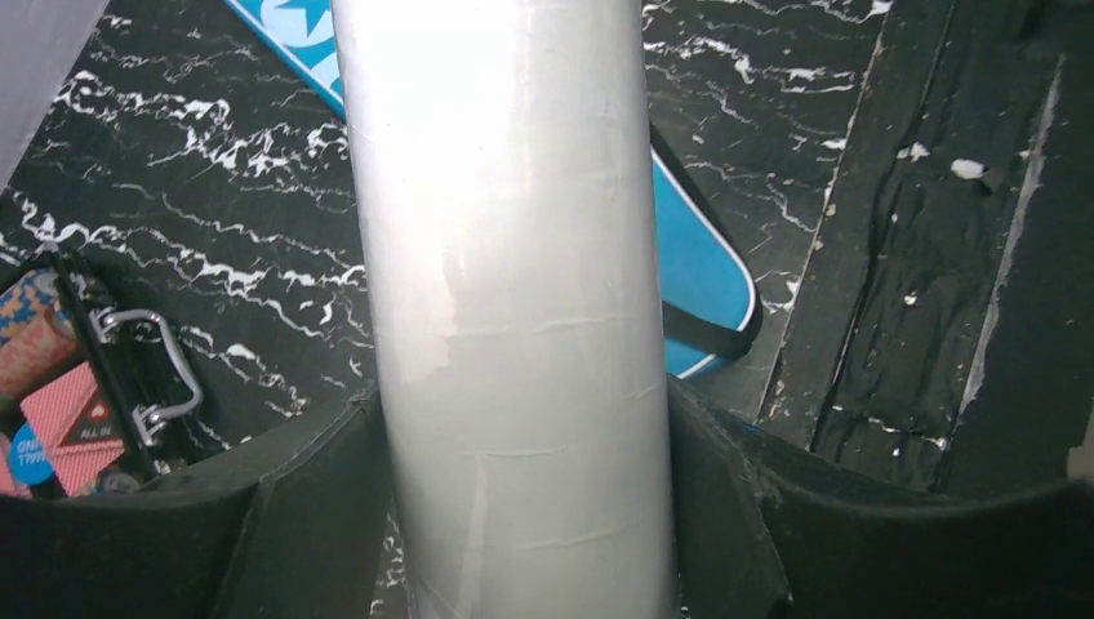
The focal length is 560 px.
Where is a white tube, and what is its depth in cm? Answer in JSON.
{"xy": [496, 84], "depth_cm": 9.0}
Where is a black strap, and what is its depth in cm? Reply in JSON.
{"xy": [726, 342], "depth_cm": 32.4}
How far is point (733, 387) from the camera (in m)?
0.341
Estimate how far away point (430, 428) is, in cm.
10.0
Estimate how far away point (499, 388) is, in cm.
9.5
